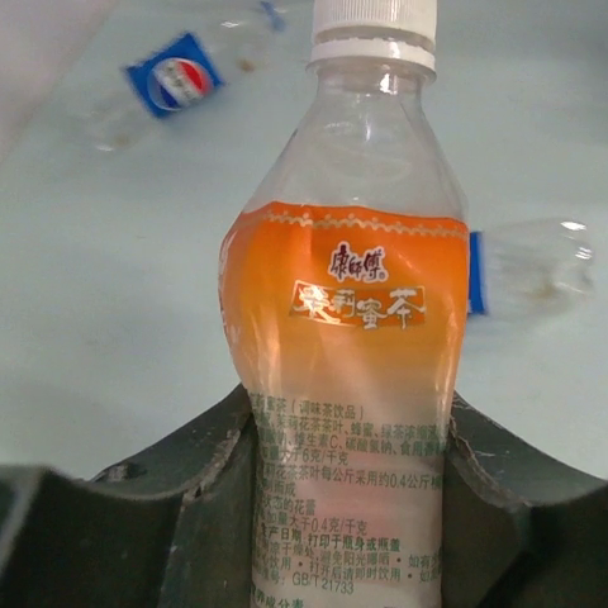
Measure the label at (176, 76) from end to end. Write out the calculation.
Actual span: about 7.5 cm
Endpoints: (140, 98), (207, 58)
Apparent span = sqrt((207 - 140)^2 + (98 - 58)^2) = 78 px
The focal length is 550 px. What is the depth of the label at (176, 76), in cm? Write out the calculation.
Distance = focal length * actual span / apparent span = 550 * 7.5 / 78 = 52.9 cm
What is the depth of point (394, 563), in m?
0.091
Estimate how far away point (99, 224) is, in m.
0.520
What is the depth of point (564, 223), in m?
0.403
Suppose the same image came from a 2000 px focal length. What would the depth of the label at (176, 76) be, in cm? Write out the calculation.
Distance = focal length * actual span / apparent span = 2000 * 7.5 / 78 = 192.3 cm
